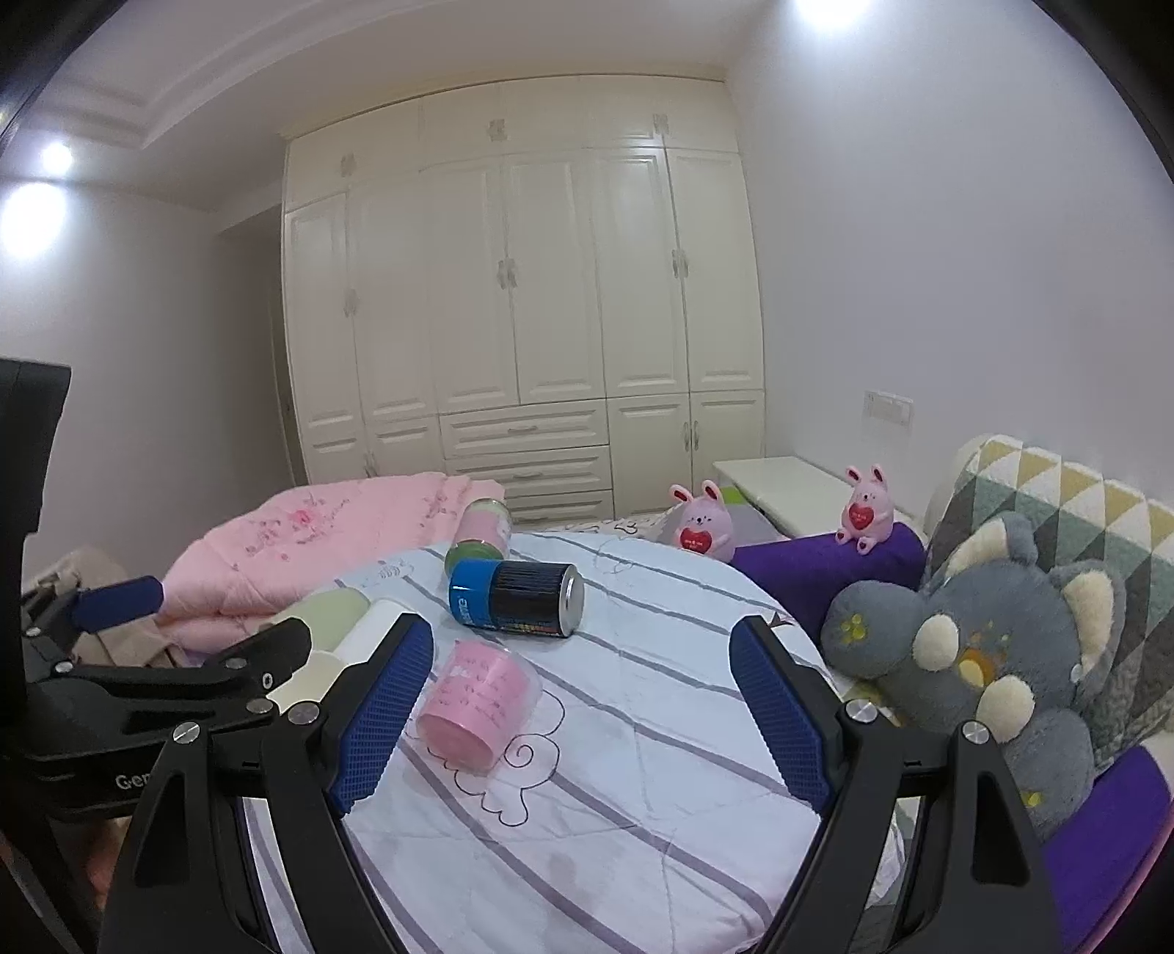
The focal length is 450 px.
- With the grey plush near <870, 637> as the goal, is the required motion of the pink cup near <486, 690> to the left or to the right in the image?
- right
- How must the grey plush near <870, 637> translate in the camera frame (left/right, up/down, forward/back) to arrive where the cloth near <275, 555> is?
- 1235 mm to the left; 96 mm up; 314 mm forward
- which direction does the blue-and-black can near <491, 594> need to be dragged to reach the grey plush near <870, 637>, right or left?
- right
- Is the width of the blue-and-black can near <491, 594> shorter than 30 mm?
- nope
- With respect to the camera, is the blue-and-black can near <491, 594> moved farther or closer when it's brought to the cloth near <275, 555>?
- farther
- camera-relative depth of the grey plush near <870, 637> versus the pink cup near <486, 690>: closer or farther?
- farther
